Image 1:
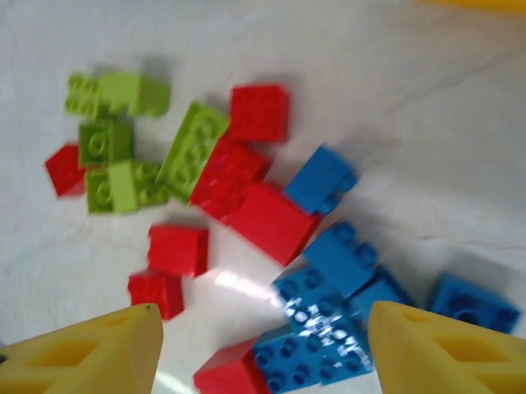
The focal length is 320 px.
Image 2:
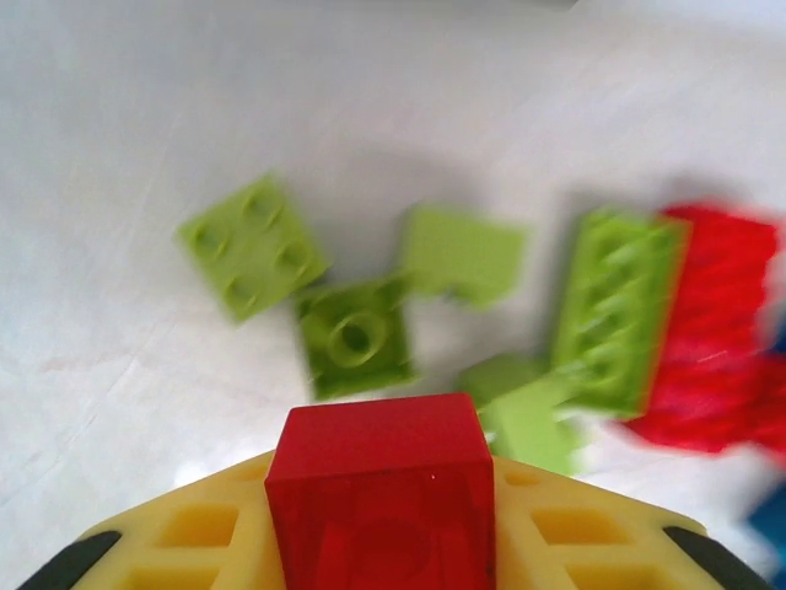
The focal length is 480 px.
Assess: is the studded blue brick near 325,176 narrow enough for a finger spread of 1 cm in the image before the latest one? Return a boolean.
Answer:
False
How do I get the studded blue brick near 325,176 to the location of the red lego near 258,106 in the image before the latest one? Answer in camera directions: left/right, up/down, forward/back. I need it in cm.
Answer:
3.3 cm to the left, then 4.2 cm up, then 2.4 cm forward.
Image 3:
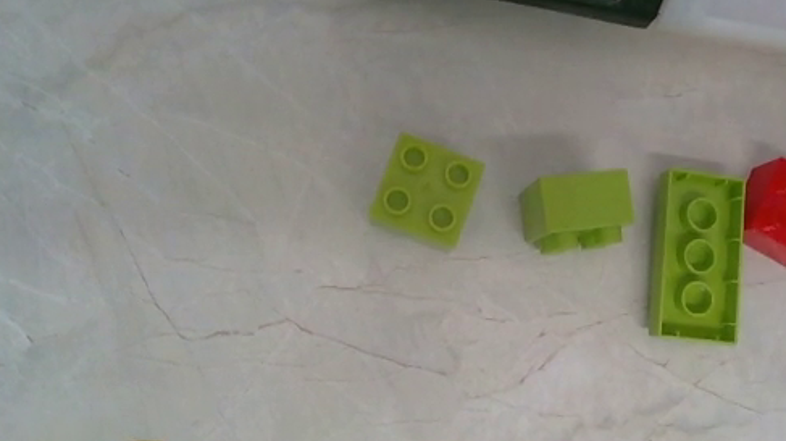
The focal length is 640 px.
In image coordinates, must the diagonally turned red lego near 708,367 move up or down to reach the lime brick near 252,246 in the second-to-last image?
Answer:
Up.
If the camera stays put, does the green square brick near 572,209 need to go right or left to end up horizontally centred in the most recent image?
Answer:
Left.
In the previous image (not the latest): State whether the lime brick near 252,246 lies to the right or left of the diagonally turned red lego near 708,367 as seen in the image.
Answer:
Left.
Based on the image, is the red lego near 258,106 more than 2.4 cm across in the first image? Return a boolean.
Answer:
True
